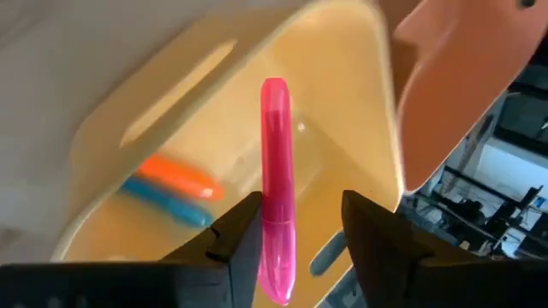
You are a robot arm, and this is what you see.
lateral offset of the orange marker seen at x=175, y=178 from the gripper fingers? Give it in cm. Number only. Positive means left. 7.1
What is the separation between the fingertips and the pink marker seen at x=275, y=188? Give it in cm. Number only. 1.6
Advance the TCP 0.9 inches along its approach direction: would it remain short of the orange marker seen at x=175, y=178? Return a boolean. true
